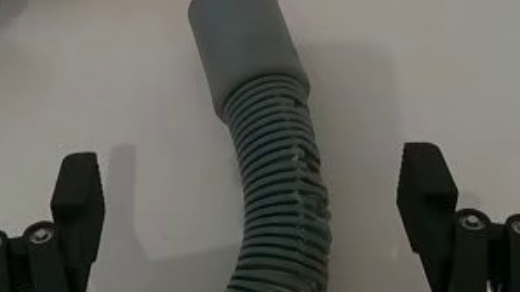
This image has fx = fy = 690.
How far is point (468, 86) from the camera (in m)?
0.194
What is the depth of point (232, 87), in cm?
17.3
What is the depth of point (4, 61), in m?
0.223
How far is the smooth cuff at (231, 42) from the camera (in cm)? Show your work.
Real span ≈ 2.5 cm
Endpoints: (199, 55), (285, 23)
Span in pixels = √((285 - 199)² + (55 - 23)²) = 92 px
Depth = focal length × real span / span in pixels = 690 × 2.5 / 92 = 18.8 cm
